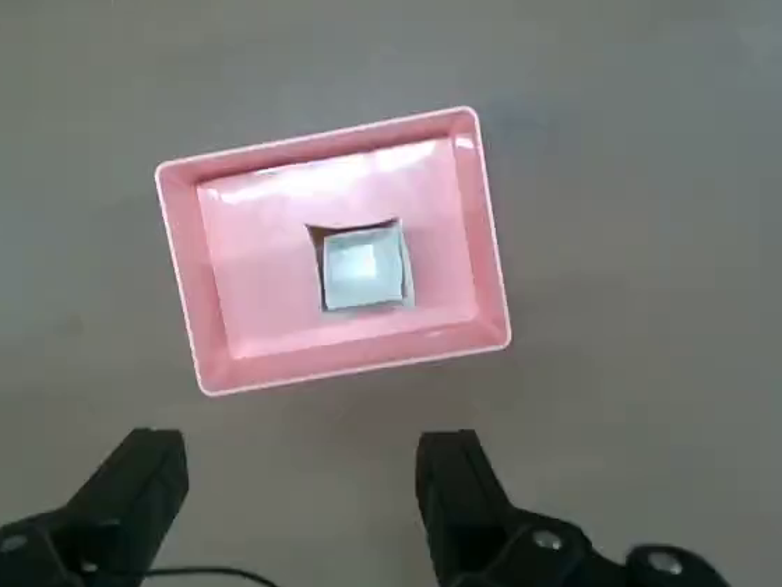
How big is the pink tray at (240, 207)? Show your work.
Physical span ≈ 32.1 cm
Edges: (178, 278), (493, 226)
Span in the image = √((493 - 178)² + (278 - 226)²) = 319 px
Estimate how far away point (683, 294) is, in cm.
61.9
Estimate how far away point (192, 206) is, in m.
0.608
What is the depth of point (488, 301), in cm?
58.0
